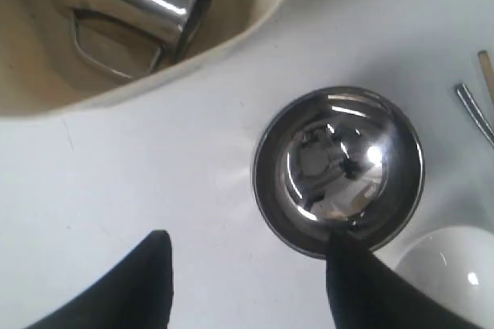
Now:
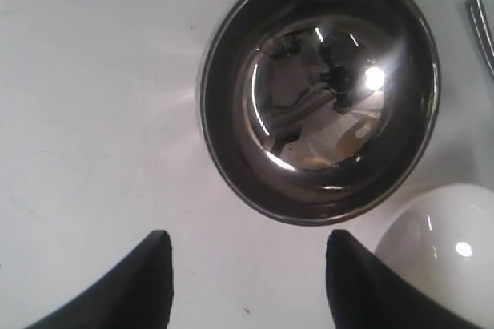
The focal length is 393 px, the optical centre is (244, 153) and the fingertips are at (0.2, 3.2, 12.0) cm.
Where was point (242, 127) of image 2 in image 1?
[282, 193]
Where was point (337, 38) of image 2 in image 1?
[343, 129]
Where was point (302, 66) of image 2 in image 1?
[321, 149]
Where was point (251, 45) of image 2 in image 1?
[286, 138]
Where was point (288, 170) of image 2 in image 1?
[317, 220]
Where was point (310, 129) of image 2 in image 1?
[331, 192]
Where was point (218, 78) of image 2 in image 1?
[263, 162]
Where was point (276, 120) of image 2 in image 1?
[306, 187]
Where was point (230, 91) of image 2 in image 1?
[273, 170]
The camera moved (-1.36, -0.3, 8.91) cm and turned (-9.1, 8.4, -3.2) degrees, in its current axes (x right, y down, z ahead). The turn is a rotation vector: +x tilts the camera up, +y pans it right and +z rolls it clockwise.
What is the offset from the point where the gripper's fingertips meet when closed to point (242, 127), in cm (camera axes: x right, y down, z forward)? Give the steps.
Same point in image 1: (282, 193)
Lens distortion: small
Without the rotation = (282, 193) rotated by (9.1, -8.4, 3.2) degrees = (224, 131)
Parallax in x = 224 − 242 = -18 px
Pixels from centre = 224 − 244 = -20 px
Depth = (focal length × move right − pixels from centre × move ahead) ÷ parallax = (393 × (-1.36) − (-20) × 8.91) ÷ (-18) = (-534.48 − (-178.2)) ÷ (-18) = -356.28 ÷ (-18) = 19.8 cm
Right of the camera = (x − centre x) × depth ÷ focal length = (242 − 244) × 19.8 ÷ 393 = -0.1 cm
Down from the camera = (y − centre y) × depth ÷ focal length = (127 − 153) × 19.8 ÷ 393 = -1.3 cm
From the fingertips = (right, down, depth) − fingertips = (-0.1, -1.3, 19.8) − (0.2, 3.2, 12.0) = (-0.3, -4.5, 7.8) cm
If I closed now, would that point be between the fingertips? no
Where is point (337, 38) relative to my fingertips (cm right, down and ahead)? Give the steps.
Same point in image 1: (343, 129)
Lens distortion: small
Without the rotation = (343, 129) rotated by (9.1, -8.4, 3.2) degrees = (288, 71)
Parallax in x = 288 − 337 = -49 px
Pixels from centre = 288 − 244 = 44 px
Depth = (focal length × move right − pixels from centre × move ahead) ÷ parallax = (393 × (-1.36) − 44 × 8.91) ÷ (-49) = (-534.48 − 392.04) ÷ (-49) = -926.52 ÷ (-49) = 18.9 cm
Right of the camera = (x − centre x) × depth ÷ focal length = (337 − 244) × 18.9 ÷ 393 = 4.5 cm
Down from the camera = (y − centre y) × depth ÷ focal length = (38 − 153) × 18.9 ÷ 393 = -5.5 cm
From the fingertips = (right, down, depth) − fingertips = (4.5, -5.5, 18.9) − (0.2, 3.2, 12.0) = (4.3, -8.7, 6.9) cm
If I closed now, would that point be between the fingertips? no
